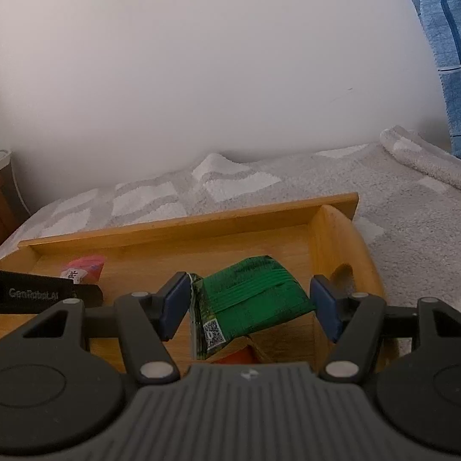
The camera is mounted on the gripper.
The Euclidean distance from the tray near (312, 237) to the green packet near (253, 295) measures 10 cm.
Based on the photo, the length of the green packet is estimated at 5 cm.
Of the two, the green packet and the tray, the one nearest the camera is the green packet.
